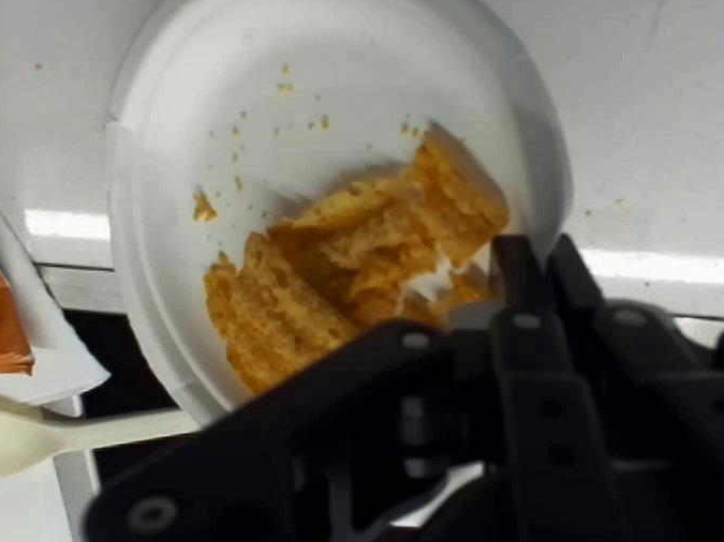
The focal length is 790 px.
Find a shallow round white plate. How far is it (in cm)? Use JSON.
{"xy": [350, 54], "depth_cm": 17.9}
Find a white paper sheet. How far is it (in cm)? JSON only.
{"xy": [59, 369], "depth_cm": 30.3}
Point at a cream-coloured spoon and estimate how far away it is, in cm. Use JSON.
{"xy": [37, 440], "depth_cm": 31.7}
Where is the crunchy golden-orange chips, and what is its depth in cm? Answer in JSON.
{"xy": [359, 251], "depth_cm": 18.6}
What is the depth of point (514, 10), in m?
0.219
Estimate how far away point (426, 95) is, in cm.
17.8
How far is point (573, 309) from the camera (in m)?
0.140
